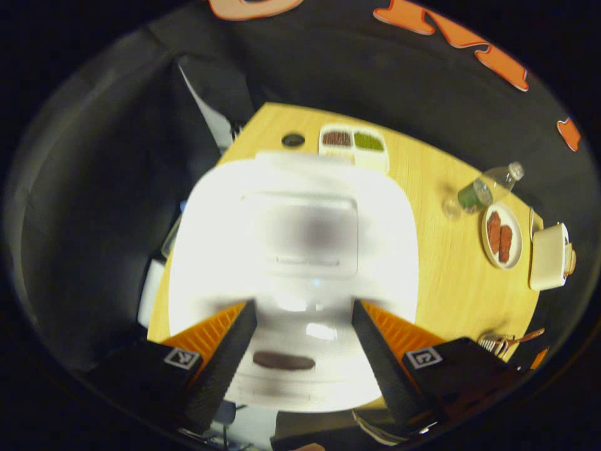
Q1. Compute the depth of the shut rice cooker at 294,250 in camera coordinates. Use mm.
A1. Depth: 178 millimeters.

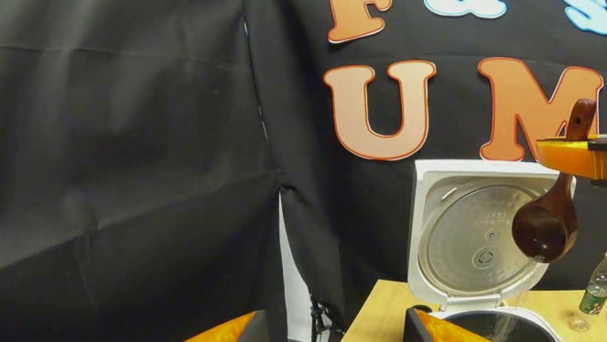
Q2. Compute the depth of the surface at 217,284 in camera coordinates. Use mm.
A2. Depth: 711 millimeters.

